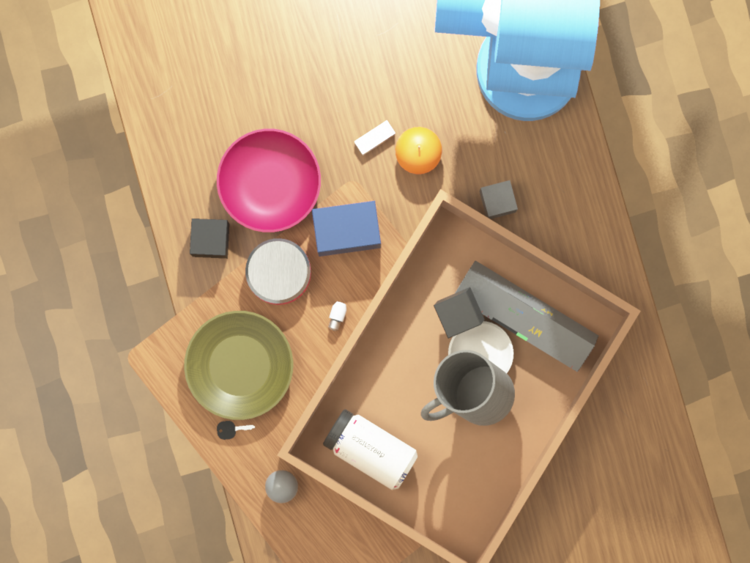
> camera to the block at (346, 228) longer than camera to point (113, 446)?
no
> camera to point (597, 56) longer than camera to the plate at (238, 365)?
yes
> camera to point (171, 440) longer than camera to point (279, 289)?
yes
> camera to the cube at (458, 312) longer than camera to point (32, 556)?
no
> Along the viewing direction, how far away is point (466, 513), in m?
2.75 metres
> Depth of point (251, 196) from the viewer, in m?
2.78 metres
